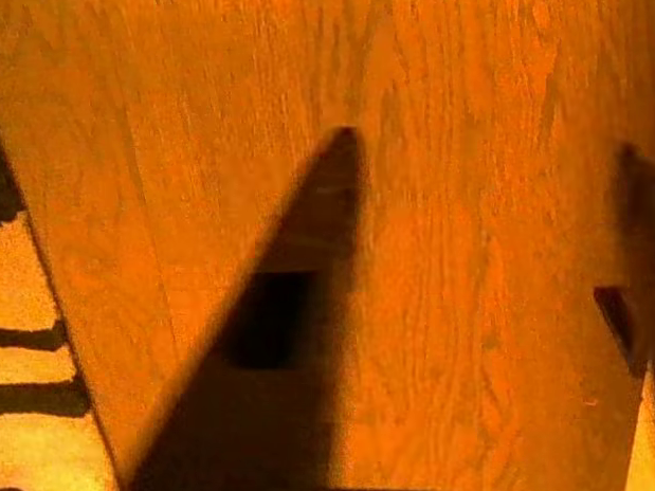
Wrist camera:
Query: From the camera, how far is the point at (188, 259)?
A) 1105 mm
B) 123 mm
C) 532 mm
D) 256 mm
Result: C)
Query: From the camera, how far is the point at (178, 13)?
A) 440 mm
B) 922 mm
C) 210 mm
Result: A)
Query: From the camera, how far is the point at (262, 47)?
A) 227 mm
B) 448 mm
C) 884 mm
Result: B)
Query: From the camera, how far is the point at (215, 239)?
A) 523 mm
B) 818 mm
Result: A)
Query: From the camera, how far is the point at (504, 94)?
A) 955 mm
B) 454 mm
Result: B)
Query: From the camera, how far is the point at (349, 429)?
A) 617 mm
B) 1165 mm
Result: A)
